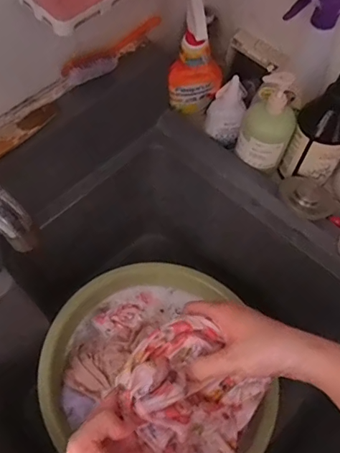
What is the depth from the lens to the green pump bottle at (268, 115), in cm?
67.4
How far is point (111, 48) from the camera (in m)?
0.638
